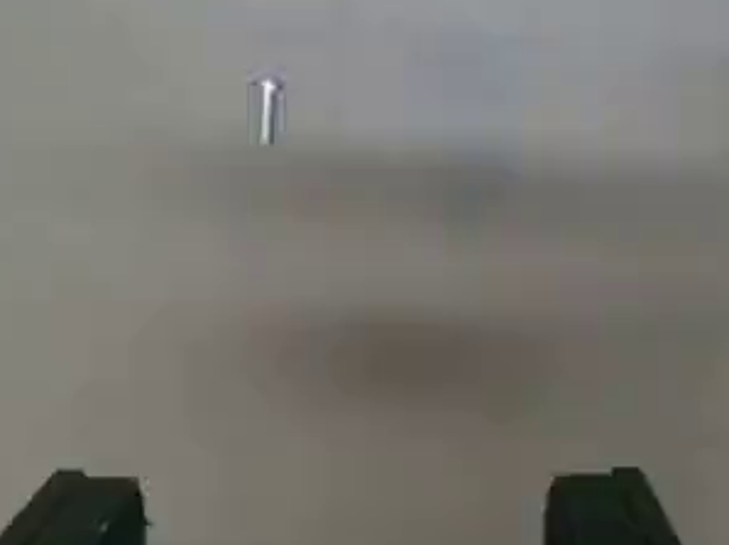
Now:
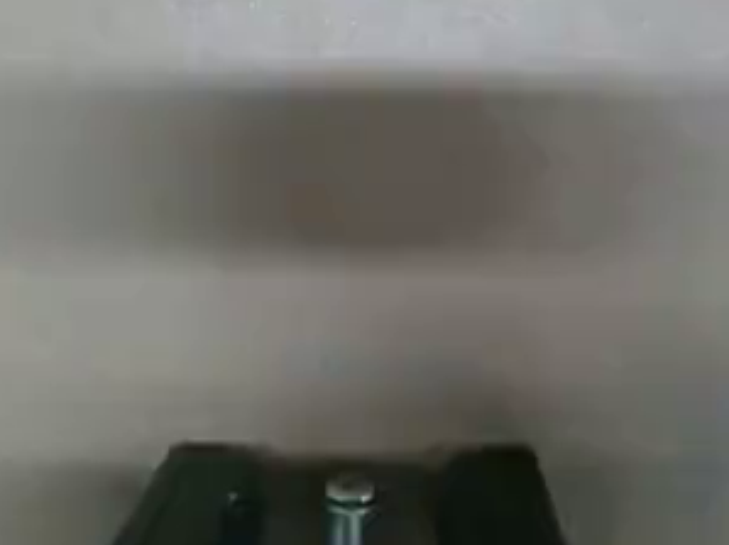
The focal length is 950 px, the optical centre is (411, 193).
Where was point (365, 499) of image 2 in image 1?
[272, 83]
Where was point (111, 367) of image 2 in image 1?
[176, 31]
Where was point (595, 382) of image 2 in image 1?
[365, 46]
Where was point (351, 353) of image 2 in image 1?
[270, 29]
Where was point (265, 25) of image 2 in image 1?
out of view
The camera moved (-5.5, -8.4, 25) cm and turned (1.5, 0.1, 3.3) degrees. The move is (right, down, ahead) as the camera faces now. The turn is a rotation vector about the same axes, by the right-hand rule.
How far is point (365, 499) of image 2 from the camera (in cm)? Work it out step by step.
Same point in image 1: (272, 83)
Lens distortion: small
Corrected for the turn = (272, 83) rotated by (-1.5, -0.1, -3.3) degrees = (265, 116)
Disparity in y = 116 - 499 = -383 px
Pixels from centre = 116 - 193 = -77 px
Depth = (focal length · move down - pixels from centre · move ahead) / disparity = (950 · (-8.4) - (-77) · 25) / (-383) = (-7980 - (-1925)) / (-383) = -6055 / (-383) = 15.8 cm
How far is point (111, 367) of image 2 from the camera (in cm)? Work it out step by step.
Same point in image 1: (176, 31)
Lens distortion: small
Corrected for the turn = (176, 31) rotated by (-1.5, -0.1, -3.3) degrees = (167, 70)
Disparity in y = 70 - 367 = -297 px
Pixels from centre = 70 - 193 = -123 px
Depth = (focal length · move down - pixels from centre · move ahead) / disparity = (950 · (-8.4) - (-123) · 25) / (-297) = (-7980 - (-3075)) / (-297) = -4905 / (-297) = 16.5 cm
